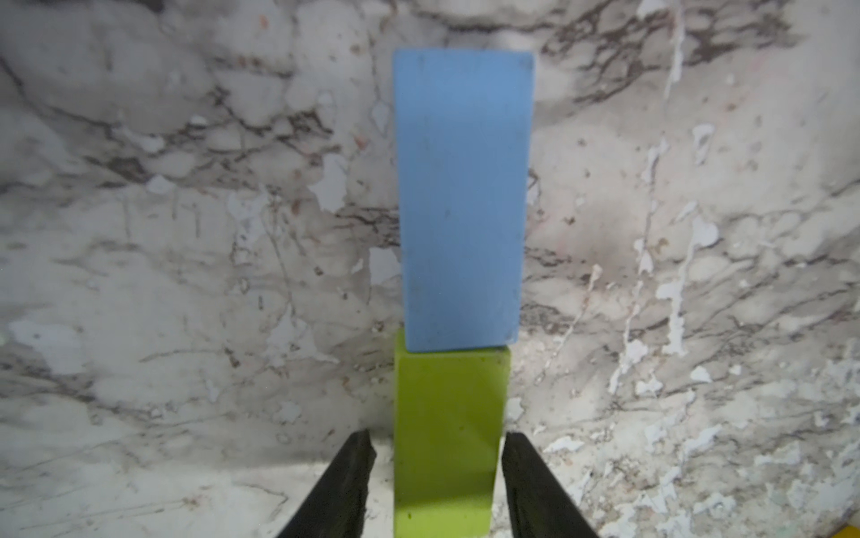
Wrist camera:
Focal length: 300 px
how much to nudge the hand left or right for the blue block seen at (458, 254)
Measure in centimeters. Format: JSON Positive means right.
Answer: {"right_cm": 0.5}
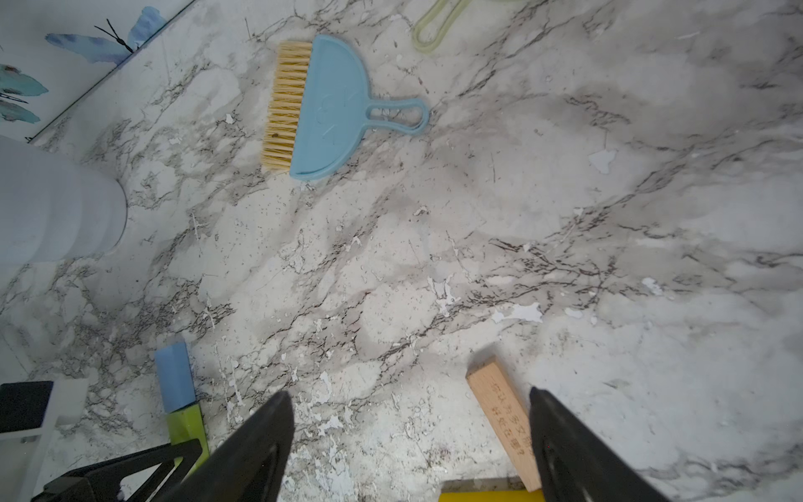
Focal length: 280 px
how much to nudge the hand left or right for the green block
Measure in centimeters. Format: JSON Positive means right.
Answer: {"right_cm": -21.9}
